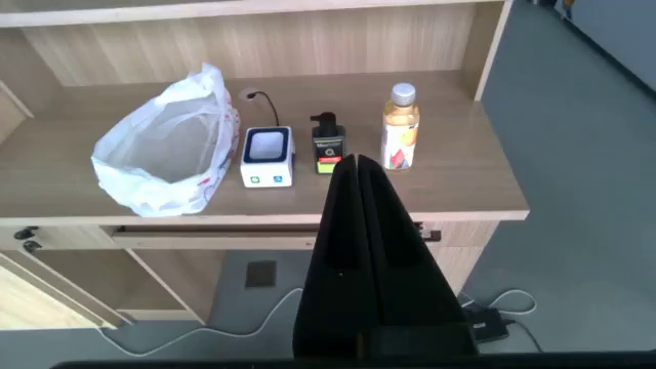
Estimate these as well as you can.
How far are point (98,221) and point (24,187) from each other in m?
0.208
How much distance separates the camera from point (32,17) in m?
0.684
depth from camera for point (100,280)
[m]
1.046
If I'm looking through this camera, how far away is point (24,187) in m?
0.685
